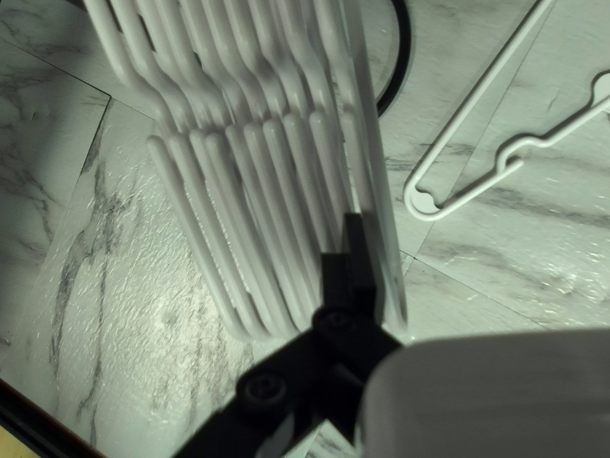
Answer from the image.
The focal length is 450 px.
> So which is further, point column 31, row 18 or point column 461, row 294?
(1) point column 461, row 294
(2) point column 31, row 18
2
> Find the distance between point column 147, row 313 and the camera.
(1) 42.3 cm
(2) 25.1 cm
1
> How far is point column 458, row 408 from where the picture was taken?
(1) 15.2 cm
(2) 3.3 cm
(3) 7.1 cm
3
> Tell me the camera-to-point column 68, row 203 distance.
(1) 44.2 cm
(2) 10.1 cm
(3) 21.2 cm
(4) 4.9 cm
1
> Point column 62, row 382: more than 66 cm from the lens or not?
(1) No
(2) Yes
1
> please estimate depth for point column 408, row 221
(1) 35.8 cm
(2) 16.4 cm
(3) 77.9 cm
1
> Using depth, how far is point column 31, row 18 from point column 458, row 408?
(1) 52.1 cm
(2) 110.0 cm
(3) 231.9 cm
1
